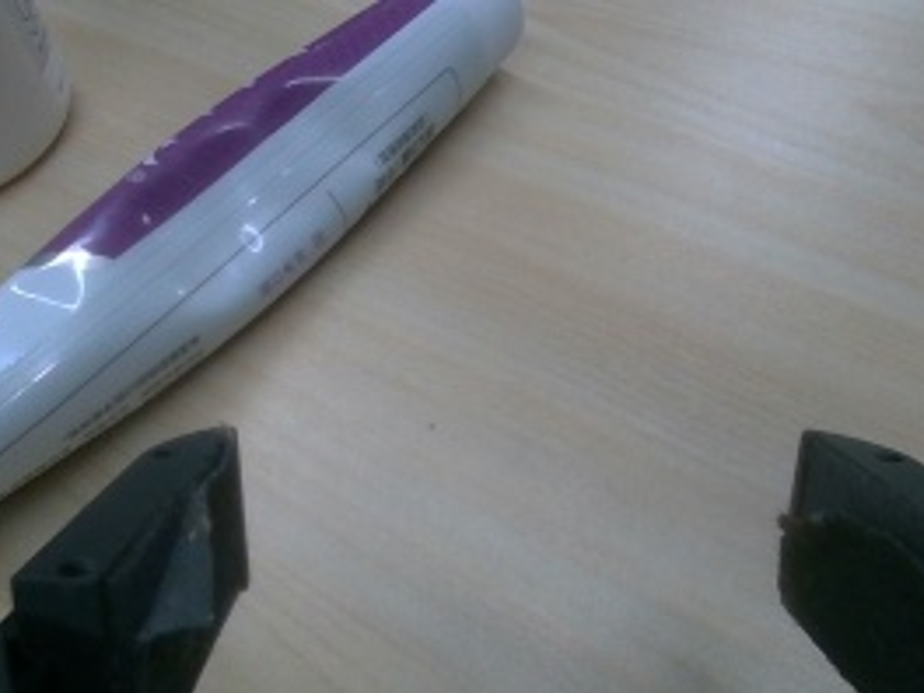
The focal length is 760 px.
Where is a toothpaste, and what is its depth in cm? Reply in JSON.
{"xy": [211, 229], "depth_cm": 14.7}
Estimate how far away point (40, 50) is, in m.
0.188
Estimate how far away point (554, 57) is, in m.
0.207
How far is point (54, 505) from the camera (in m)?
0.146
